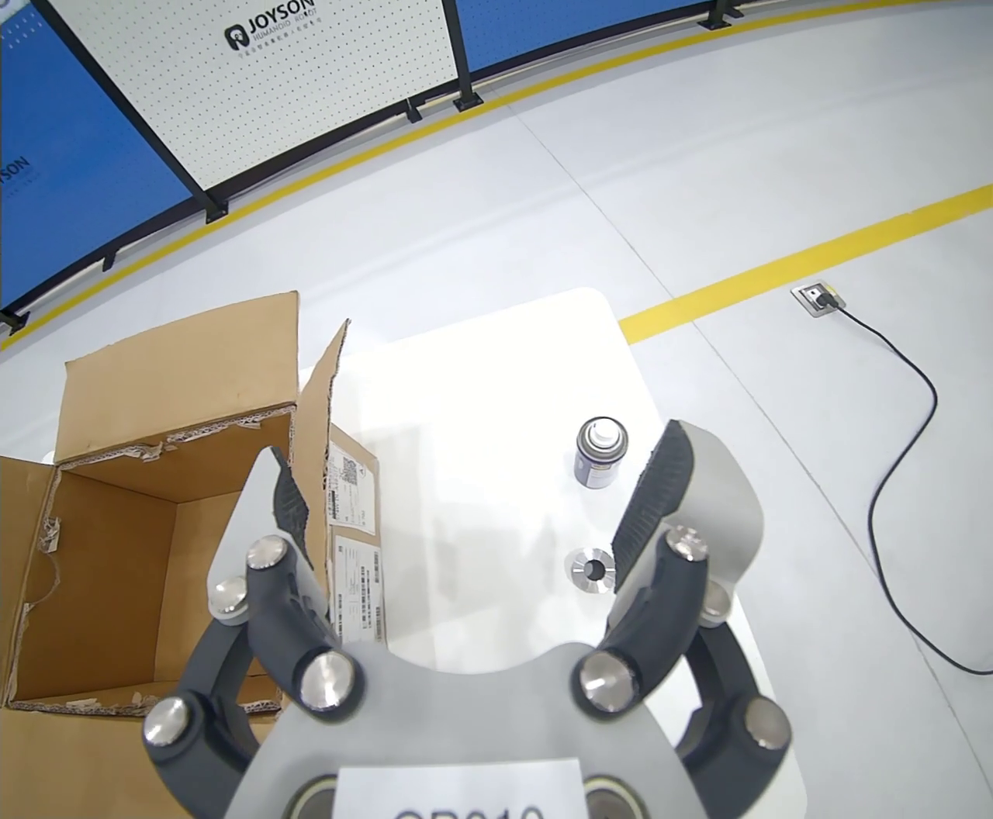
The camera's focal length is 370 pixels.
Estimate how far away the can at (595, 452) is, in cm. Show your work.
Physical size ≈ 4.1 cm
Edge pixels: (576, 451), (624, 454)
Size in the image = √((624 − 576)² + (454 − 451)²) = 48 px
Depth = focal length × physical size / size in the image = 370 × 4.1 / 48 = 31.6 cm
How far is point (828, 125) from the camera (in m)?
1.38
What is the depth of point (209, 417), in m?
0.33
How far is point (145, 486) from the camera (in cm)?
41.2
